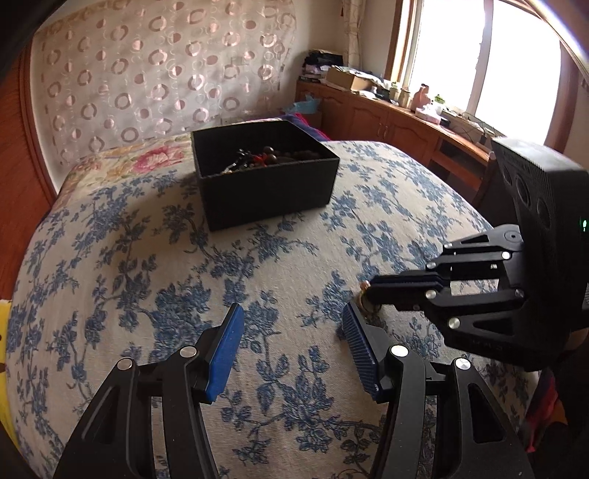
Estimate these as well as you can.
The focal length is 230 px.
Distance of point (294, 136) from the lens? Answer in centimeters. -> 25.6
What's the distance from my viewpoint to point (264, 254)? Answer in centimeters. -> 18.4
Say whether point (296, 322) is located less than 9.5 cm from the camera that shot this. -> No.
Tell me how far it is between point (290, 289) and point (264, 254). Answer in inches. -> 1.5
